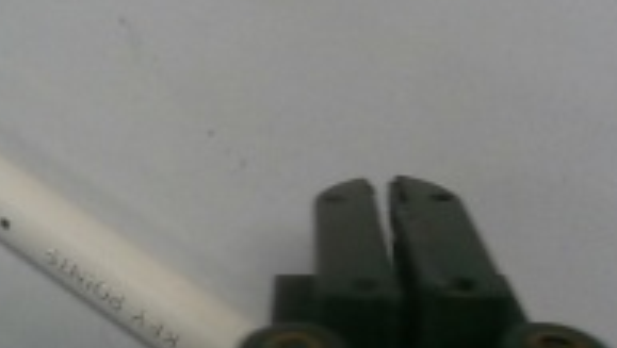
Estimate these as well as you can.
white pen position in the image: (33, 247)
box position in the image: No box visible.
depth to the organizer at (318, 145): Organizer not found.
